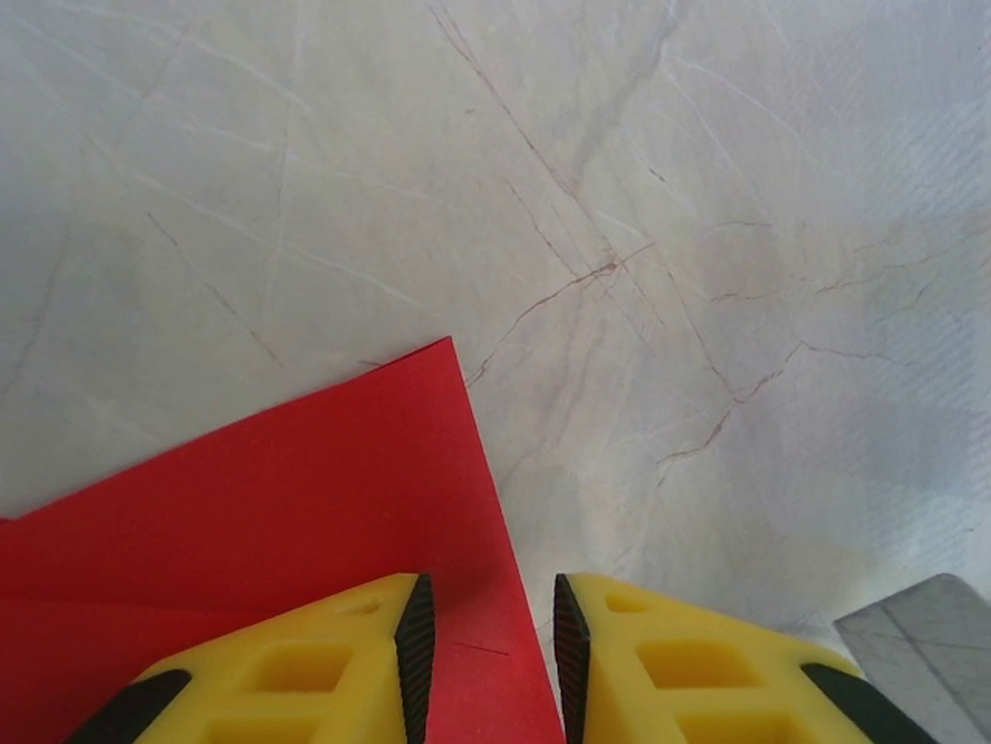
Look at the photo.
Find: distance between gripper tips and the red paper at pixel (352,484). Use centimeters. Round it.
=> 3 cm
